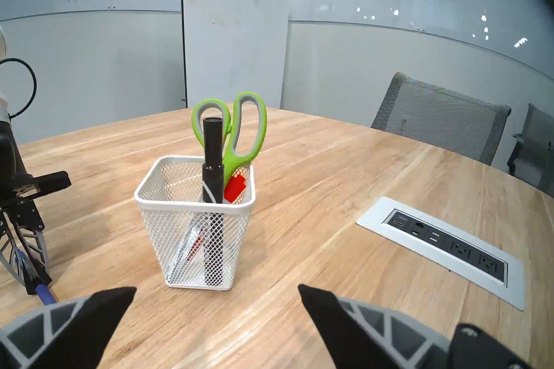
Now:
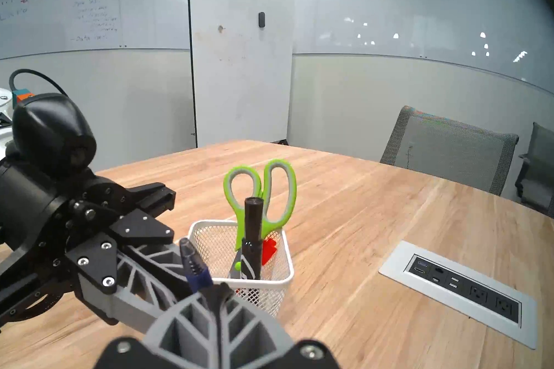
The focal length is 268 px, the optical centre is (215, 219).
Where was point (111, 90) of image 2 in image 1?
[98, 52]
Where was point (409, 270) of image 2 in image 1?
[387, 222]
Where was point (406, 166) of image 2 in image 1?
[396, 133]
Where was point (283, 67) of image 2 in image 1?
[278, 34]
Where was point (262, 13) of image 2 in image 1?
out of view
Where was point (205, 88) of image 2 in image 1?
[197, 52]
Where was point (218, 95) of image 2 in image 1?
[209, 59]
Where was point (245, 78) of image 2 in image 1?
[239, 43]
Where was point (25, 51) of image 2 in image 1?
[12, 15]
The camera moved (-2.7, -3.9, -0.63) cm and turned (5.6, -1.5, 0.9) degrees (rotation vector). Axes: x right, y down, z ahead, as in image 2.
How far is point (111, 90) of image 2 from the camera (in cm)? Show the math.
Match in image 1: (98, 52)
Lens distortion: too large to triangulate
Estimated depth ≈ 183.8 cm
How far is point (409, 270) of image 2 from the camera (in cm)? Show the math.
Match in image 1: (387, 222)
Lens distortion: too large to triangulate
Estimated depth ≈ 36.9 cm
